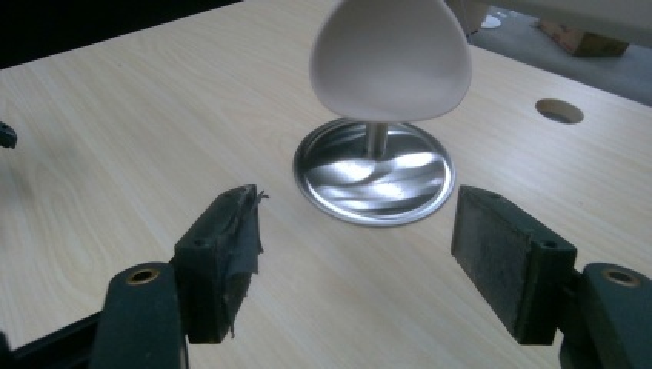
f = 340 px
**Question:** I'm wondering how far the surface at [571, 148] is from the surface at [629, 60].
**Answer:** about 172.2 centimetres

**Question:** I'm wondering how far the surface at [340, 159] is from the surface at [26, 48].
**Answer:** about 59.7 centimetres

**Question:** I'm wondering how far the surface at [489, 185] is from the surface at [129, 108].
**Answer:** about 37.9 centimetres

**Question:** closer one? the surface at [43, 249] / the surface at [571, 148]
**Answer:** the surface at [43, 249]

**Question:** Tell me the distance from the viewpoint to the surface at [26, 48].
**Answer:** about 54.9 centimetres

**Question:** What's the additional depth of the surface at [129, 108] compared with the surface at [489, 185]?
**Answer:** about 7.7 centimetres

